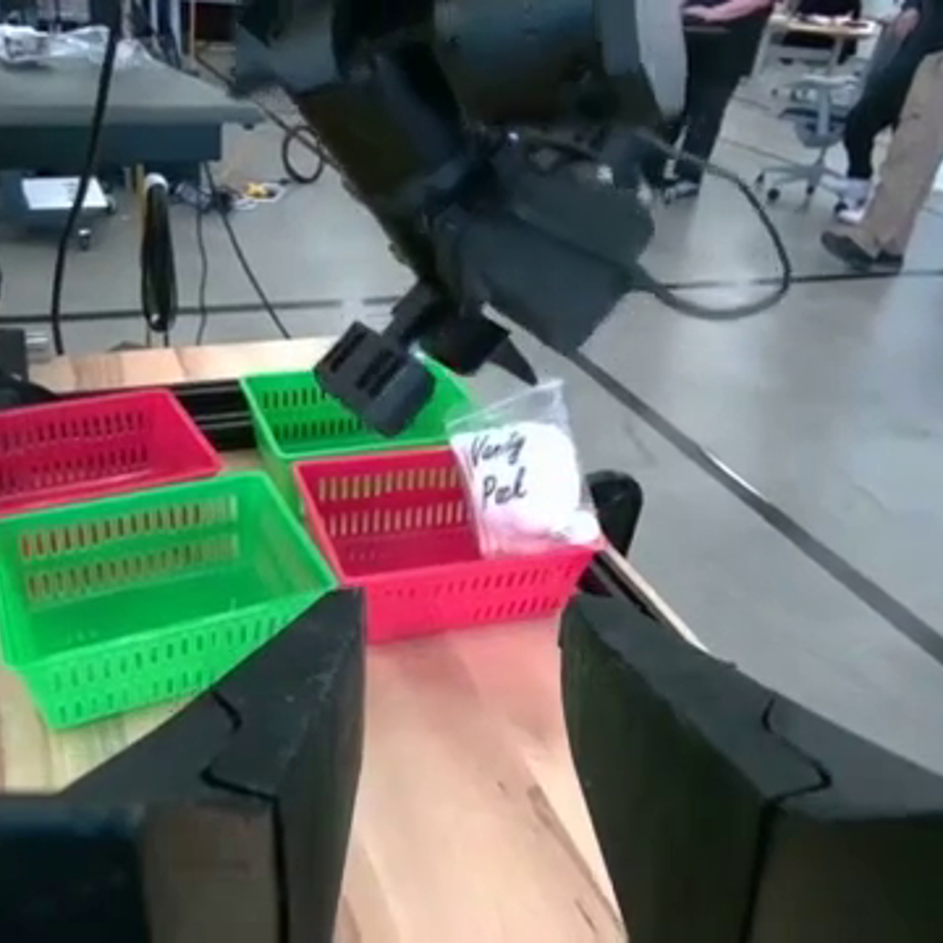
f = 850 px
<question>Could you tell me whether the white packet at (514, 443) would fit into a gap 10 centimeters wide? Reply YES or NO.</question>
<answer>YES.</answer>
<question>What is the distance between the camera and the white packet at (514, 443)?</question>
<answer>About 47.7 centimeters from the camera.</answer>
